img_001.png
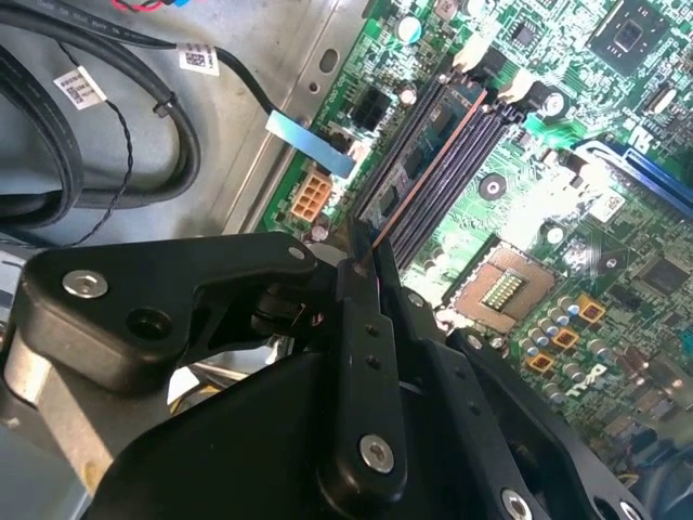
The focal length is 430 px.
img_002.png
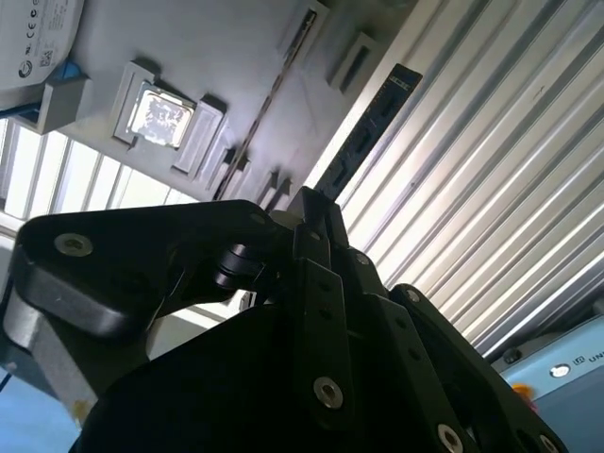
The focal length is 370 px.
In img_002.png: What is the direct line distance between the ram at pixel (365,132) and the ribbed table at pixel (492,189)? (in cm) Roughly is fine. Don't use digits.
Nineteen centimetres.
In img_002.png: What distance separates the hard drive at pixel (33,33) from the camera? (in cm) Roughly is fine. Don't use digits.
Nineteen centimetres.
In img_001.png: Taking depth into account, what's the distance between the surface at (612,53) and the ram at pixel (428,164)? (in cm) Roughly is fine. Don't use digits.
Eight centimetres.
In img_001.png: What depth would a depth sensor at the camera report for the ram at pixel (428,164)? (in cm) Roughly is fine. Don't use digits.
Seventeen centimetres.
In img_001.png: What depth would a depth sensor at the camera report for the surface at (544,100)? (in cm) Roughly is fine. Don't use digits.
Fifteen centimetres.
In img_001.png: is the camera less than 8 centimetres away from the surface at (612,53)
No.
